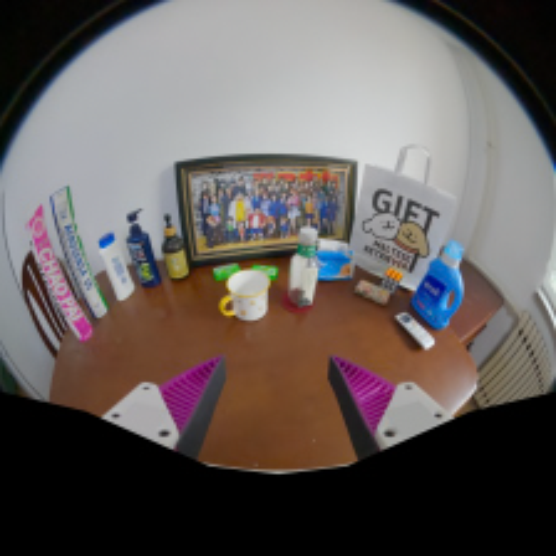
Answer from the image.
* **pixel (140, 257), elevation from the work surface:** 11 cm
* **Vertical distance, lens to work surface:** 39 cm
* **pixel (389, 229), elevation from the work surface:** 17 cm
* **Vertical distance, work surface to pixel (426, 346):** 2 cm
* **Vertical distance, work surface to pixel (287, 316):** 0 cm
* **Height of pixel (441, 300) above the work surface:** 8 cm
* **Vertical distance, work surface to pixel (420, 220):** 23 cm
